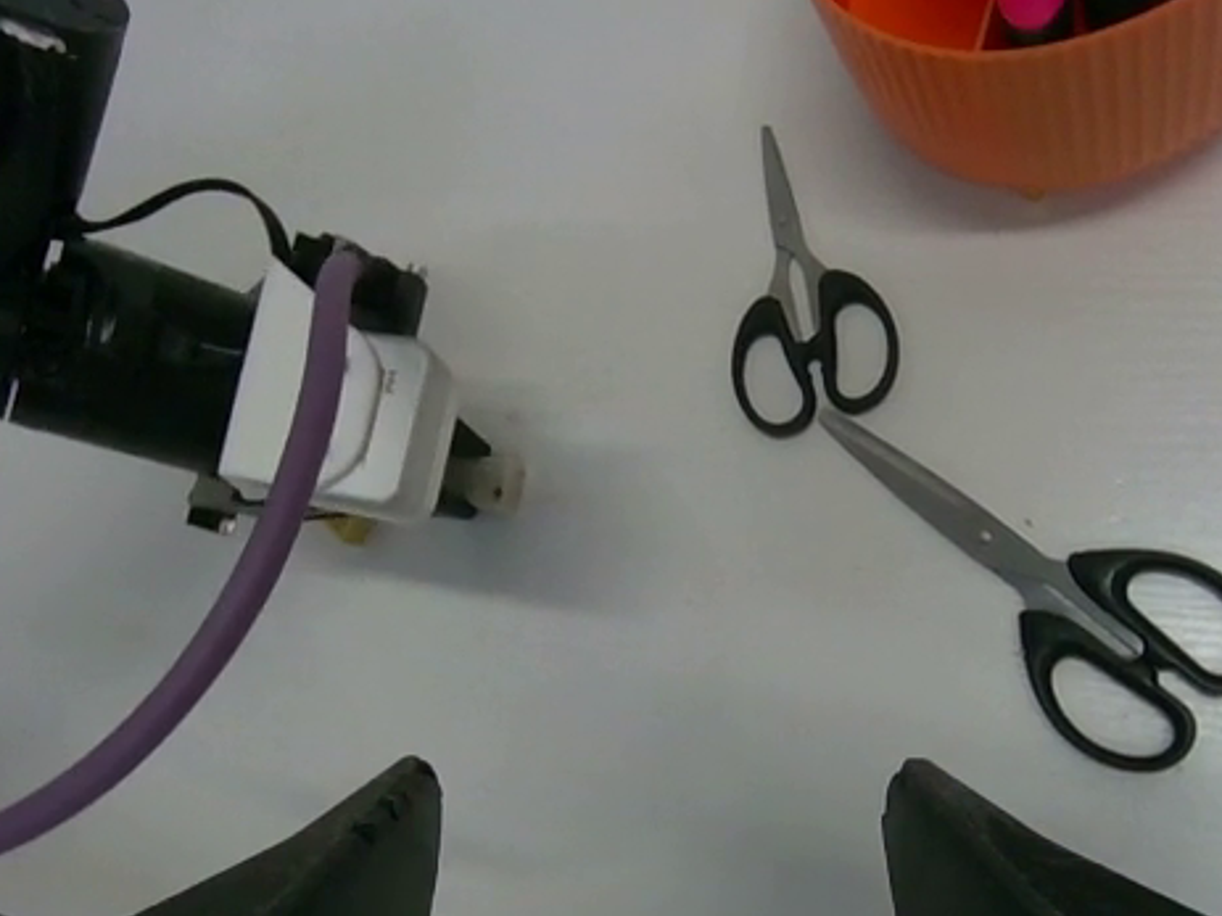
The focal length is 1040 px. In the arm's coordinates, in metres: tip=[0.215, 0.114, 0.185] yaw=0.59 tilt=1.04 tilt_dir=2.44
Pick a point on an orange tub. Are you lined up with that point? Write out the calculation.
Orange tub: pixel (1086, 98)
Spot straight below the gripper: (939, 765)
Error right in the picture ≈ 0.059 m
Error up in the picture ≈ 0.165 m
Picture right, in the arm's axes = (cos(yaw), sin(yaw)) = (cos(0.59), sin(0.59)) = (0.831, 0.556)
Picture up, in the arm's axes = (-sin(yaw), cos(yaw)) = (-0.556, 0.831)
Move = error right × picture right + error up × picture up = 0.059 × (0.831, 0.556) + 0.165 × (-0.556, 0.831) = (-0.043, 0.170) m
Goal = tip + move = (0.215, 0.114) + (-0.043, 0.170) = (0.172, 0.284) m
Distance to move = √((-0.043)² + 0.170²) = 0.175 m
Lined up (within 0.02 m)? 0.175 ≥ 0.02, so no
